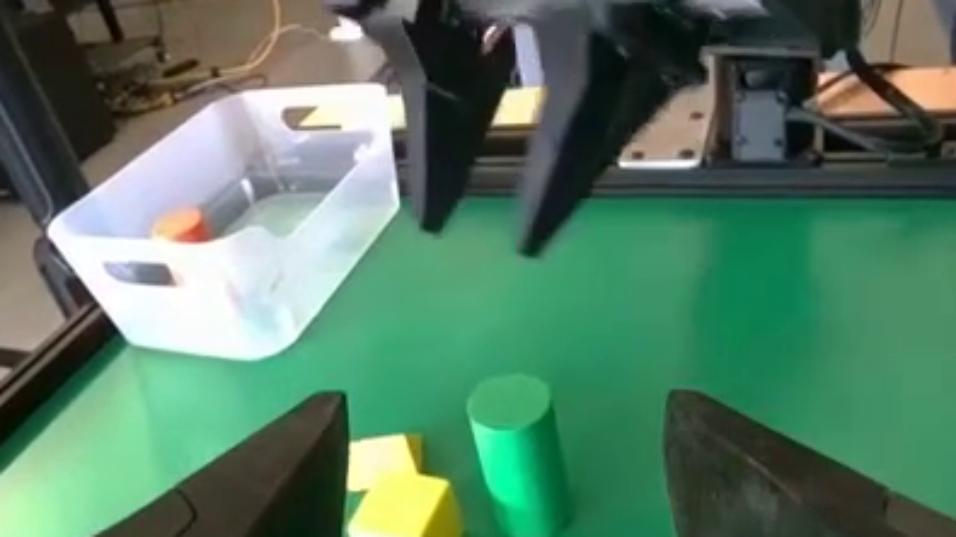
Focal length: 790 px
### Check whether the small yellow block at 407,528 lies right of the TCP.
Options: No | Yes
No

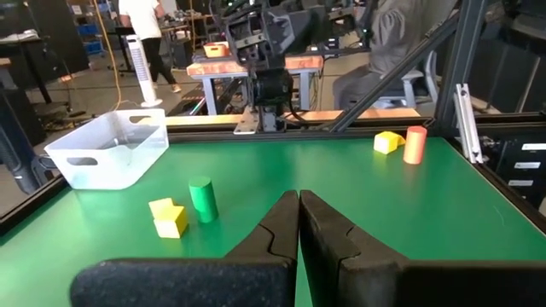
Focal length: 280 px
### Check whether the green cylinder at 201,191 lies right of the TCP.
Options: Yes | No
No

